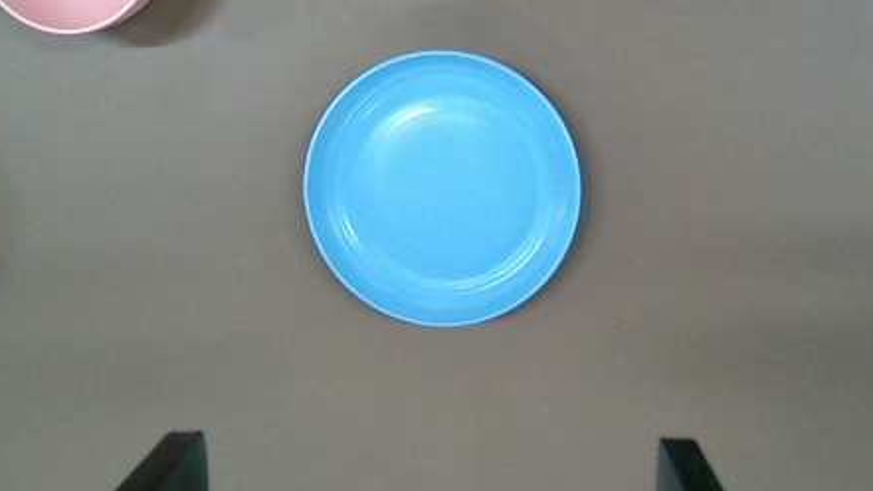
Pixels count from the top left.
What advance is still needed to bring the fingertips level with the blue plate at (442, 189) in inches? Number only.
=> 15.9
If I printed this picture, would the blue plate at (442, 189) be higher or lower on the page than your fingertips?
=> higher
